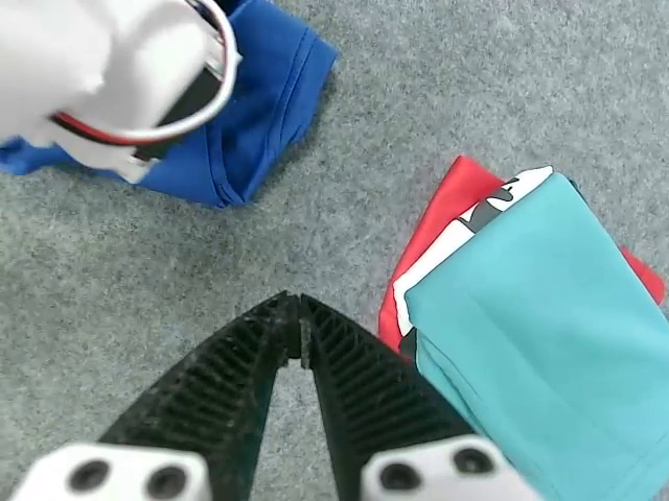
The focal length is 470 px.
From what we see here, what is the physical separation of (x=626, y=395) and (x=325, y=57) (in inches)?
9.77

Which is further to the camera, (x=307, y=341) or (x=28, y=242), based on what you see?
(x=28, y=242)

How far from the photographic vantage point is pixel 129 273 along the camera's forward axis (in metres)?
0.279

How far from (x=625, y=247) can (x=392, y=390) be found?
0.325m

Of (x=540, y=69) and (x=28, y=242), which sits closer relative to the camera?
(x=28, y=242)

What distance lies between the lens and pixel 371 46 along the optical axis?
0.299m

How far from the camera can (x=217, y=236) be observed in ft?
0.941

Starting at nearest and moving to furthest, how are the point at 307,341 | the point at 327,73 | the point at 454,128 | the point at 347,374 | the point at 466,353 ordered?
1. the point at 347,374
2. the point at 307,341
3. the point at 466,353
4. the point at 327,73
5. the point at 454,128

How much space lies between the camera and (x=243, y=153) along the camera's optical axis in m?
0.267

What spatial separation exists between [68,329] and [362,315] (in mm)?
175

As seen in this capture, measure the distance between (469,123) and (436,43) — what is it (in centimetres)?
5.6

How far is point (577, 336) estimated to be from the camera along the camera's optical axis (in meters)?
0.254

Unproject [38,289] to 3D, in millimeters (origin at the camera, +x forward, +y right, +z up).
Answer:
(270, -165, -26)

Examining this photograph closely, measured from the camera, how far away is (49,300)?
0.891 ft

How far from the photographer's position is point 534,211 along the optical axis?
0.264 m

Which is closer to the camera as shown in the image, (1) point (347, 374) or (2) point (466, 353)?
(1) point (347, 374)

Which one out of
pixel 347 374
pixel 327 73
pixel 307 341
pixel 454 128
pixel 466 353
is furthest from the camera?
pixel 454 128

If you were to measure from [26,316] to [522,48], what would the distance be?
351mm

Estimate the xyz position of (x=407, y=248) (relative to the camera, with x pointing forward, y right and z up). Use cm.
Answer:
(30.6, 5.1, -0.3)

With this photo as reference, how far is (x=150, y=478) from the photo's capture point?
0.237ft

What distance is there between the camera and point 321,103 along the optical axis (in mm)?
295

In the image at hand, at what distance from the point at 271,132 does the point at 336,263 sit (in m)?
0.091

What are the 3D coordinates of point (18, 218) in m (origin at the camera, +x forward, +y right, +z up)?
(0.266, -0.173, 0.014)
